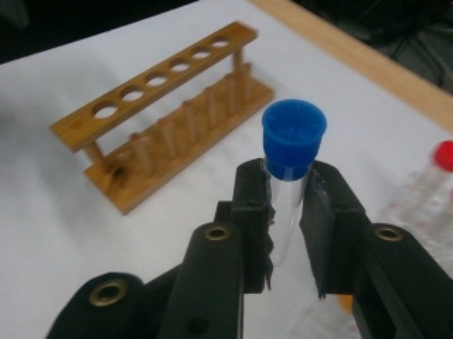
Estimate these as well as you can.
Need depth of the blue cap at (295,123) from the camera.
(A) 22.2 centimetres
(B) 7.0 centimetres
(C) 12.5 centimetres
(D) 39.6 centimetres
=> (B) 7.0 centimetres
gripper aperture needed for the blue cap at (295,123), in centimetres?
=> 1.3 centimetres
